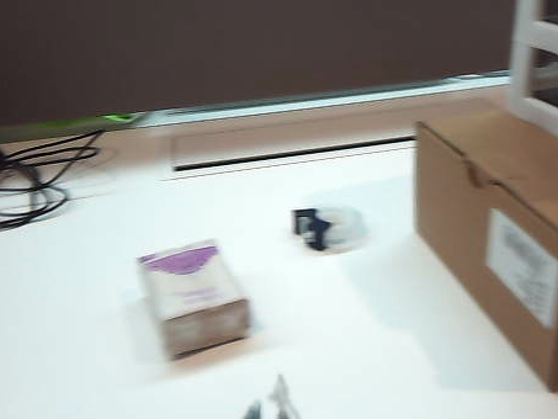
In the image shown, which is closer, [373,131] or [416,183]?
[416,183]

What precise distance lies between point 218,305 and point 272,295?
0.054 meters

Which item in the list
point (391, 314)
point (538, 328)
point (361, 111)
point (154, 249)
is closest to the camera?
point (538, 328)

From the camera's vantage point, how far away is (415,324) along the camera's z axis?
34.1 centimetres

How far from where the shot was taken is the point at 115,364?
13.37 inches

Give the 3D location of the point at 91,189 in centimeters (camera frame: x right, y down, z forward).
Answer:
(-17.8, -1.9, 55.3)

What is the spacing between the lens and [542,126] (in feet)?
1.152

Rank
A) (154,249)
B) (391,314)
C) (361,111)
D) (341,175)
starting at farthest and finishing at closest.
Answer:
(361,111) > (341,175) > (154,249) > (391,314)

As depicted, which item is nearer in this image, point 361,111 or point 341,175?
point 341,175

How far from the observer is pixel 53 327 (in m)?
0.375

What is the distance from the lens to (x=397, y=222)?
0.447 meters

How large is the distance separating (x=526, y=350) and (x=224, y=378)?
0.169 m

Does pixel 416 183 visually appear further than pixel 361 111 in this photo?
No

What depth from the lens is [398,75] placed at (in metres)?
0.701

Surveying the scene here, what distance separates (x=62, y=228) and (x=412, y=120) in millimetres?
386

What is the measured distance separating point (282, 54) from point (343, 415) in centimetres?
48.6

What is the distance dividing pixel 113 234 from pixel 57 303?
88 millimetres

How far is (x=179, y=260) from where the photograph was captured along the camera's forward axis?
37.4 cm

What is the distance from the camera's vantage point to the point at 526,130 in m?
0.353

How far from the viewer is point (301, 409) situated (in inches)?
11.59

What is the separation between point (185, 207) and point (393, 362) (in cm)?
25.4

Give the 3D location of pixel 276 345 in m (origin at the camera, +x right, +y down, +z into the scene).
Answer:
(-0.001, 0.082, 0.338)

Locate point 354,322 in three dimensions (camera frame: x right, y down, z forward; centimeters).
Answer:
(4.7, 7.1, 34.8)
